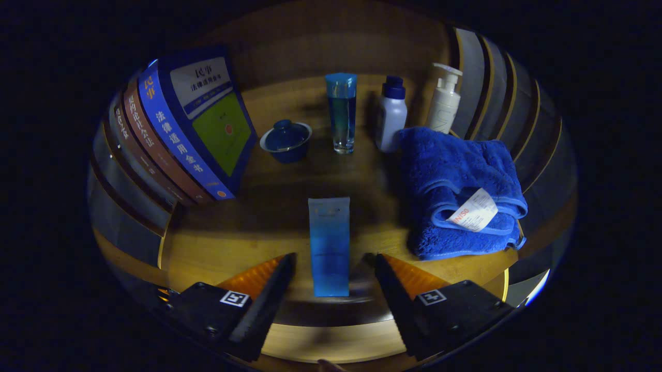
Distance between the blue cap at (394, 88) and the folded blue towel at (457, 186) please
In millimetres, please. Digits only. 147
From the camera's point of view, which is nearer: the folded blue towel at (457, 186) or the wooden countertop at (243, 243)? folded blue towel
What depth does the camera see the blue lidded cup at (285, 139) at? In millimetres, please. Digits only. 186
